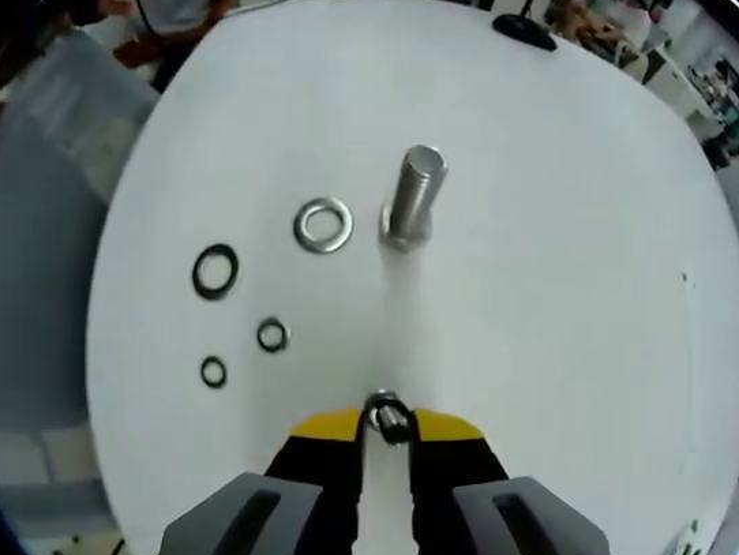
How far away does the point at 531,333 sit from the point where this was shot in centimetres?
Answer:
15.6
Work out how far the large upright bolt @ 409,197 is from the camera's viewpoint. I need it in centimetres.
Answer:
12.5
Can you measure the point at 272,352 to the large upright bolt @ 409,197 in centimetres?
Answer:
10.7
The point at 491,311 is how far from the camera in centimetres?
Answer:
15.9
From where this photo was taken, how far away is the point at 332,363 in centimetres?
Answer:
14.8
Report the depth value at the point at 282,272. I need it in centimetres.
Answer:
16.1
